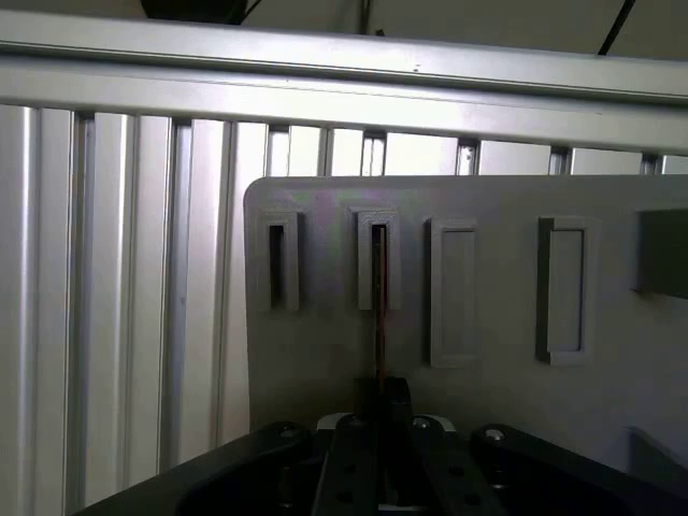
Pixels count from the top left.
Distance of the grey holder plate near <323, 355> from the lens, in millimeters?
172mm.
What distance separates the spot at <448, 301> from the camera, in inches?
6.5in.
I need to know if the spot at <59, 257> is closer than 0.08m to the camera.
Nope.
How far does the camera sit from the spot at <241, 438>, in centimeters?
10.5cm.
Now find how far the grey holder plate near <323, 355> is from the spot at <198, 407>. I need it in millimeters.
60mm.
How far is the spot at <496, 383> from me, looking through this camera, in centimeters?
17.5cm.
